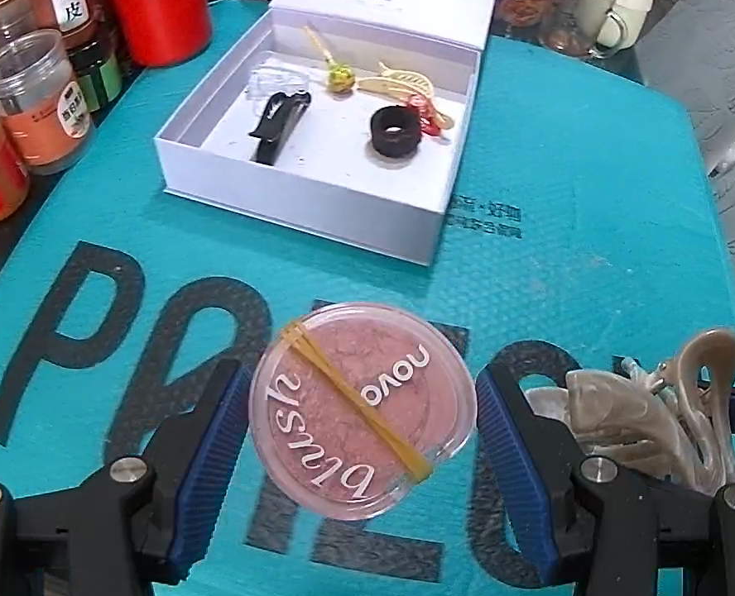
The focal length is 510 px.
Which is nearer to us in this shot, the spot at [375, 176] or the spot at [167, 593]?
the spot at [167, 593]
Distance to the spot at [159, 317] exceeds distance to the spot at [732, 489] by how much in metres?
0.264m
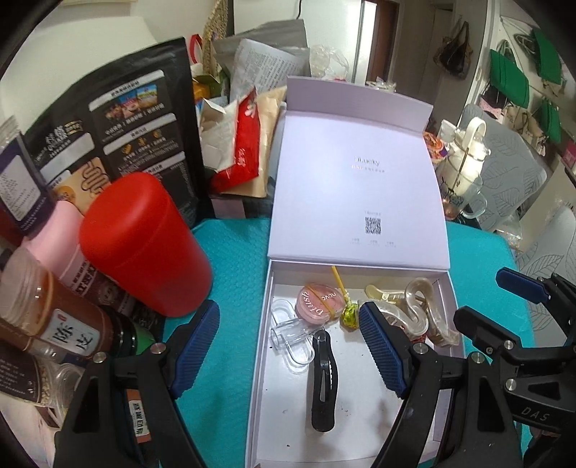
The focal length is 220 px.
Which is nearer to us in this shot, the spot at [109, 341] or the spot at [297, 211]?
the spot at [109, 341]
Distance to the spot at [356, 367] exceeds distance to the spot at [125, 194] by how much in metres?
0.061m
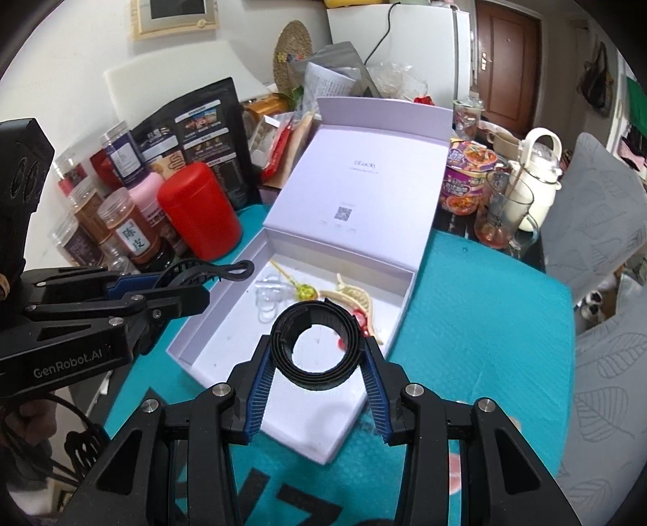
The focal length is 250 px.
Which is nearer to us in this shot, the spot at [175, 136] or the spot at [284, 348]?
the spot at [284, 348]
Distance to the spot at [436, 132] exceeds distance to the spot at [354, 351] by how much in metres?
0.198m
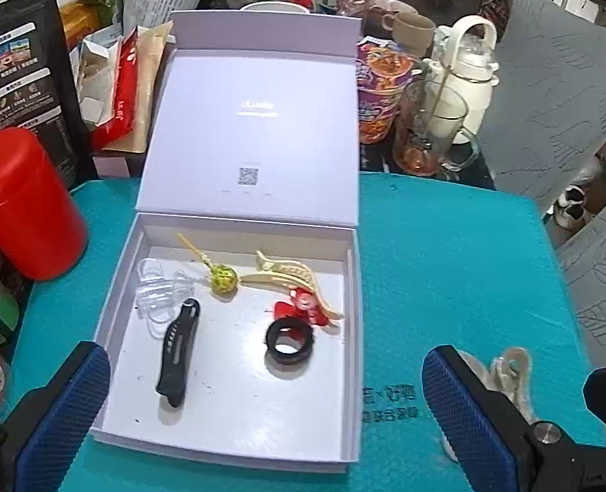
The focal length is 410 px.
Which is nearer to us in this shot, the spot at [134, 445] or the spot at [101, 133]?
the spot at [134, 445]
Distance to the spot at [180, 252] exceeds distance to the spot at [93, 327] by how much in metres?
0.060m
